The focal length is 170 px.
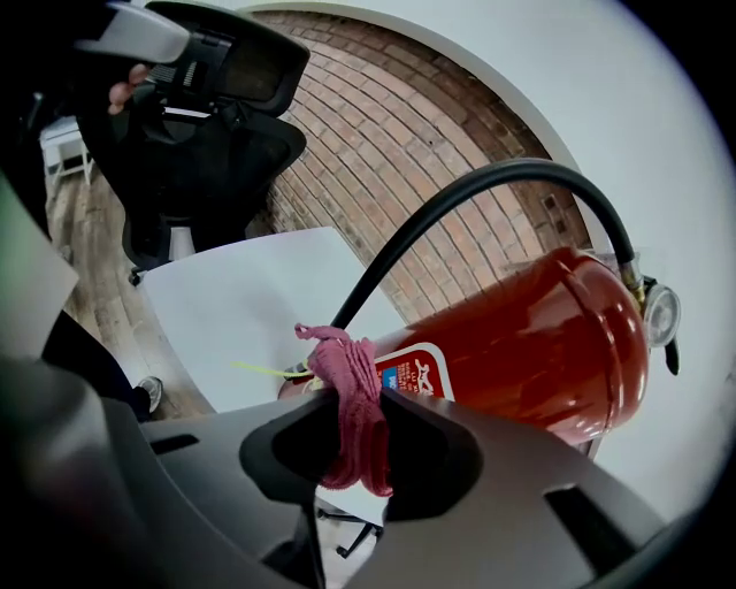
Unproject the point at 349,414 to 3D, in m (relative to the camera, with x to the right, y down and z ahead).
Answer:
(-0.008, 0.065, 0.093)

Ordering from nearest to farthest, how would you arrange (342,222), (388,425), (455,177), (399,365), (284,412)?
(284,412) < (388,425) < (399,365) < (455,177) < (342,222)

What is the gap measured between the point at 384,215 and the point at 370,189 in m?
0.105

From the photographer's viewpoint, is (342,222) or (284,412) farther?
(342,222)

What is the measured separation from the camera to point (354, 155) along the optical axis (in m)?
0.496

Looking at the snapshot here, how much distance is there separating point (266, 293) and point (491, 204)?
641 mm

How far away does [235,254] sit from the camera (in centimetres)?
32.8

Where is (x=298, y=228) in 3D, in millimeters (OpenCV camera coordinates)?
(-299, -354, 733)

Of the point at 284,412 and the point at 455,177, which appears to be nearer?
the point at 284,412

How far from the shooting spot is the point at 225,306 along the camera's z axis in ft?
0.917

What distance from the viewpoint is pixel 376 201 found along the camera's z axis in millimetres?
541

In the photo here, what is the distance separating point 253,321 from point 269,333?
0.039 metres

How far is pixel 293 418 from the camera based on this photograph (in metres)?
0.064

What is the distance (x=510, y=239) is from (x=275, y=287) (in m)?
0.655

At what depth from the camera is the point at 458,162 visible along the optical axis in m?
0.383

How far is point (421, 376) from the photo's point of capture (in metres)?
0.097

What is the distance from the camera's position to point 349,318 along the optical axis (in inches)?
5.65
